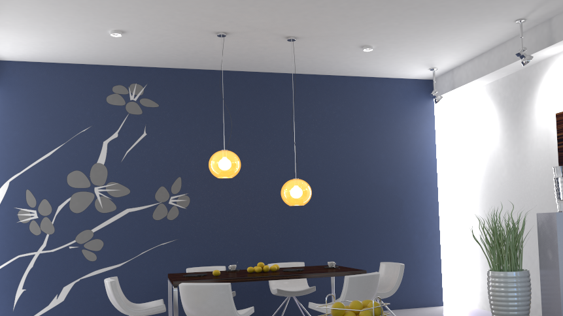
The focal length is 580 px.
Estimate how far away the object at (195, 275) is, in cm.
628.4
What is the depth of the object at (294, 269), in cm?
656.5
